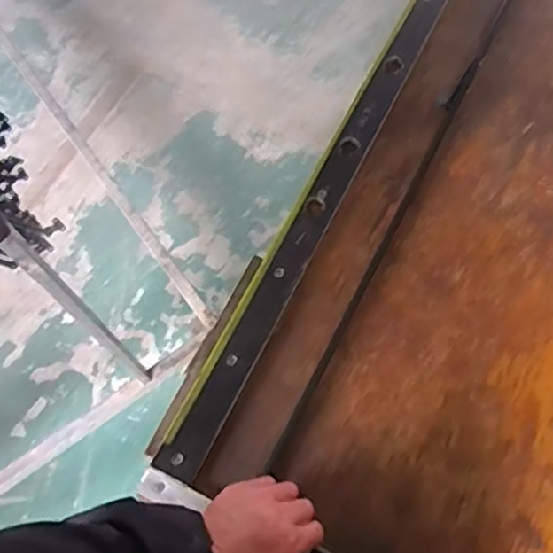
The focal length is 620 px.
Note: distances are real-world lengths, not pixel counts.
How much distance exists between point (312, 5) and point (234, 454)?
63.41 inches

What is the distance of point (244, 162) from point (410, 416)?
1138mm

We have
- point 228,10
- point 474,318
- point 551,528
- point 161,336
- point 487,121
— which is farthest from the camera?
point 228,10

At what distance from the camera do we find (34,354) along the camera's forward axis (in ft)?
5.129

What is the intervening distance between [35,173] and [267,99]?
26.28 inches

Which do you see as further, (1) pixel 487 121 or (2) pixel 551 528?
(1) pixel 487 121

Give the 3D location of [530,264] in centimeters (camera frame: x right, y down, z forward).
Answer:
(31.0, -1.5, 73.4)

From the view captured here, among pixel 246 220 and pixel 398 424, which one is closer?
pixel 398 424

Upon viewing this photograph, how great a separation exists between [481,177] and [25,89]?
1566mm

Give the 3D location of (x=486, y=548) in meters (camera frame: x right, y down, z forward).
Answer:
(0.212, 0.273, 0.622)

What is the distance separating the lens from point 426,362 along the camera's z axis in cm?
70.8

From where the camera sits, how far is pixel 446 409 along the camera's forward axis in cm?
68.5

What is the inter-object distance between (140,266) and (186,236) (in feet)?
0.461

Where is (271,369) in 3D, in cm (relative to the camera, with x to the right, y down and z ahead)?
(-0.4, 10.5, 71.8)

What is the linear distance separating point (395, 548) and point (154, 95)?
4.919 ft

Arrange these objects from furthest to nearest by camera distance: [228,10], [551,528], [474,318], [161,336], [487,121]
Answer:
[228,10] > [161,336] > [487,121] > [474,318] > [551,528]

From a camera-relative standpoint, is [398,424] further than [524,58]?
No

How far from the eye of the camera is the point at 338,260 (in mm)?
759

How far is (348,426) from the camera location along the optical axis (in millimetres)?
687

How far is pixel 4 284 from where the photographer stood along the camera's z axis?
1623mm

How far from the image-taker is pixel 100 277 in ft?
5.260

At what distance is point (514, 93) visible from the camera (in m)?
0.820

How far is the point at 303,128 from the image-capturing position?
172.9 centimetres
